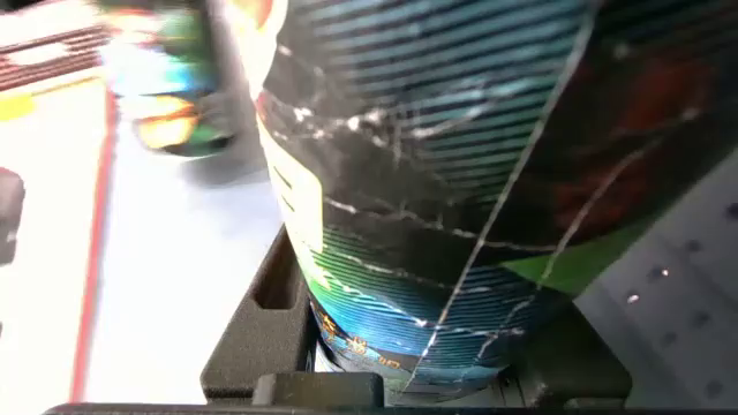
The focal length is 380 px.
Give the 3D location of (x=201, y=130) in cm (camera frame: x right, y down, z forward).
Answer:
(-11.4, -5.2, 25.7)

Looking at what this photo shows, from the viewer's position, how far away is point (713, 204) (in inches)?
6.32

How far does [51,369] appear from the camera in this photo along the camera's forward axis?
0.722 feet

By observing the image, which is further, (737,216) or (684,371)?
(684,371)

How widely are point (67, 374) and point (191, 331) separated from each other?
7.0 centimetres

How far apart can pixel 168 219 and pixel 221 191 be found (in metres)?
0.044

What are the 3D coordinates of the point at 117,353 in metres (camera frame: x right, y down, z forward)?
(-0.151, 0.088, 0.225)

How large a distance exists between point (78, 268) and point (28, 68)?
540 millimetres

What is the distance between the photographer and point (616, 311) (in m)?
0.221

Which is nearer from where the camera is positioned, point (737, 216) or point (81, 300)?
point (737, 216)

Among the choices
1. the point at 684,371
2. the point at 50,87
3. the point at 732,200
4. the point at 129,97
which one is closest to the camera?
the point at 732,200

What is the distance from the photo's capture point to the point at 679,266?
180 mm

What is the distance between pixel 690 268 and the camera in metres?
0.175

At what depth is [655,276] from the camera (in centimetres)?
19.3

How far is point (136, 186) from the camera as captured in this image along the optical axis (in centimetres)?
30.9

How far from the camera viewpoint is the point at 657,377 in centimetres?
20.1

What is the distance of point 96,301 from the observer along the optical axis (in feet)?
0.806

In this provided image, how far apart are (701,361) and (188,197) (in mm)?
337

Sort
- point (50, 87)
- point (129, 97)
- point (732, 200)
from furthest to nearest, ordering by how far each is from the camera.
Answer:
point (50, 87) > point (129, 97) > point (732, 200)

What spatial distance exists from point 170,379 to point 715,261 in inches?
11.09

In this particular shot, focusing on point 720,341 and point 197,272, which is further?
point 197,272

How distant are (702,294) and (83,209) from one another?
0.393m

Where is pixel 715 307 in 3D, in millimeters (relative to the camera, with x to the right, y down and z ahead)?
(156, 45, 168)
